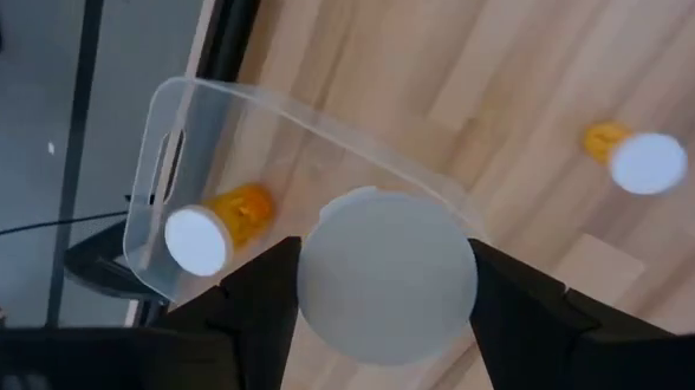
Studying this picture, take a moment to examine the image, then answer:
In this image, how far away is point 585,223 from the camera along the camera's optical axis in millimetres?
230

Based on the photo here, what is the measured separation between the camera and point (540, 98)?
0.216 meters

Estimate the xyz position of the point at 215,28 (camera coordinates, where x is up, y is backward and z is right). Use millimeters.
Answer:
(107, -245, -85)

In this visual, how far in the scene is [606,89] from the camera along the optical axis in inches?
8.09

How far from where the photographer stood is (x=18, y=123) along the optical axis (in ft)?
4.868

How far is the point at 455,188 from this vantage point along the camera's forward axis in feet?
0.806

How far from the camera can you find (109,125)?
1357 millimetres

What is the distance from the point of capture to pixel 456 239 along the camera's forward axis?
9.0 cm

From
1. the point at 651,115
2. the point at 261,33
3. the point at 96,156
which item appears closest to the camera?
the point at 651,115

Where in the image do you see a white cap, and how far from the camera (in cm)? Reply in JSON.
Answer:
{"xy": [385, 287], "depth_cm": 9.4}

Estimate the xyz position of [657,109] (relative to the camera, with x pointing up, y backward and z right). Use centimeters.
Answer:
(4.6, -20.2, 16.6)

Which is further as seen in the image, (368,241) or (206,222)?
(206,222)

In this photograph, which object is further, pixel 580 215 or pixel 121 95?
pixel 121 95

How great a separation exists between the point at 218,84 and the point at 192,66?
63 mm

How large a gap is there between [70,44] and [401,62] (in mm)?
1516

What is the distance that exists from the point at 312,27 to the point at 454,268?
0.199m

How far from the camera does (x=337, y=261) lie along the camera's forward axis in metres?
0.094

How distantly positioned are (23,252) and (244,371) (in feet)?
7.165
